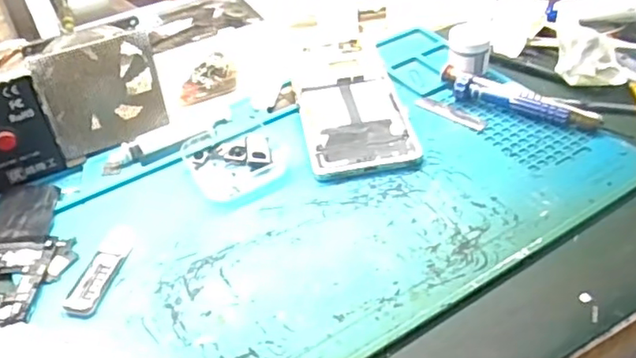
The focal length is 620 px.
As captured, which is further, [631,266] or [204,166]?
[204,166]

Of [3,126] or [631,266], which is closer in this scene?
[631,266]

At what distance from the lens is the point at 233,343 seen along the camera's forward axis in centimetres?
32.4

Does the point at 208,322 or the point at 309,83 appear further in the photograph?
the point at 309,83

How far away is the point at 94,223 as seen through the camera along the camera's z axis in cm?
40.0

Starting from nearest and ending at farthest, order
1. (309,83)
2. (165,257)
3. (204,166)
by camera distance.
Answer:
(165,257) → (204,166) → (309,83)

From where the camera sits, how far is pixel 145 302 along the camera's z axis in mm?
349

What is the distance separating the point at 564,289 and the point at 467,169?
0.107m

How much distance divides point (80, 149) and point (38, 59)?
0.241ft

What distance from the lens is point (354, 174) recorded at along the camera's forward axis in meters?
0.412

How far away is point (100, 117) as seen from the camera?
0.447m

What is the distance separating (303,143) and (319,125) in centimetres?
2.1

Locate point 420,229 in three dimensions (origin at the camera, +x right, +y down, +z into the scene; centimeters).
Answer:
(6.3, 3.1, 37.5)

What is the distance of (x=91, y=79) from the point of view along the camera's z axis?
0.422 m

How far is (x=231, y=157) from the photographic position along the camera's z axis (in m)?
0.436

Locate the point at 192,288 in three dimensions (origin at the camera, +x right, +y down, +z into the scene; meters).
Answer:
(-0.072, 0.063, 0.354)

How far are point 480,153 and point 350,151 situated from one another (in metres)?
0.089

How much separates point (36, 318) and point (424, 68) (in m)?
0.342

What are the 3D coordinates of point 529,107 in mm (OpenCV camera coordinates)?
(151, -51, 441)

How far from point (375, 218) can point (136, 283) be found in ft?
0.488

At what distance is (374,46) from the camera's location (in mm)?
526

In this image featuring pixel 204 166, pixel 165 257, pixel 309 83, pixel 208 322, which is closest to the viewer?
pixel 208 322

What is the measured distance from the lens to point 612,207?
37.7 centimetres
